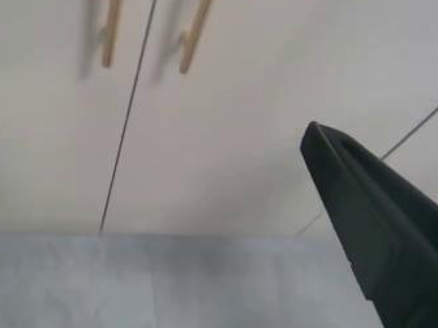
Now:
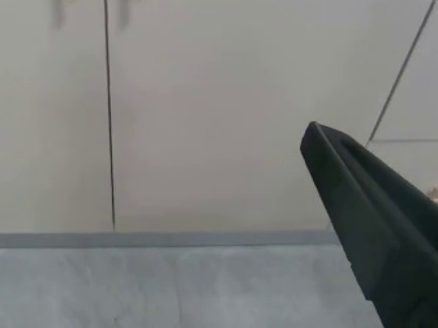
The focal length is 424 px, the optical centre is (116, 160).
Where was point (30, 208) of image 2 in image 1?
[20, 214]
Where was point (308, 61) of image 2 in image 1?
[327, 125]
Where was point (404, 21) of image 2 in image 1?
[427, 102]
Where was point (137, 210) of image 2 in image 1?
[127, 218]
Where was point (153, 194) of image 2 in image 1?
[145, 208]
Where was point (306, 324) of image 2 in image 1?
[263, 318]
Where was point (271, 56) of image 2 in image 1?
[295, 118]
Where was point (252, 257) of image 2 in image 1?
[221, 249]
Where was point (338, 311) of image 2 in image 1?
[290, 306]
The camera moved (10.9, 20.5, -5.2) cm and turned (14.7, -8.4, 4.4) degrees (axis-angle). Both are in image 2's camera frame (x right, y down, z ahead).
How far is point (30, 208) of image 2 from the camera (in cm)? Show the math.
Same point in image 1: (20, 214)
Lens distortion: small
Corrected for the turn = (20, 214) rotated by (-14.7, 8.4, -4.4) degrees = (88, 334)
Disparity in y = 334 - 208 = 126 px
Pixels from centre = 334 - 160 = 174 px
Depth = (focal length · move down - pixels from centre · move ahead) / disparity = (424 · 20.5 - 174 · (-5.2)) / 126 = (8692 - (-904.8)) / 126 = 9596.8 / 126 = 76.2 cm
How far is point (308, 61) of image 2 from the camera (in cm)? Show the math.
Same point in image 1: (327, 125)
Lens distortion: small
Corrected for the turn = (327, 125) rotated by (-14.7, 8.4, -4.4) degrees = (414, 216)
Disparity in y = 216 - 61 = 155 px
Pixels from centre = 216 - 160 = 56 px
Depth = (focal length · move down - pixels from centre · move ahead) / disparity = (424 · 20.5 - 56 · (-5.2)) / 155 = (8692 - (-291.2)) / 155 = 8983.2 / 155 = 58.0 cm
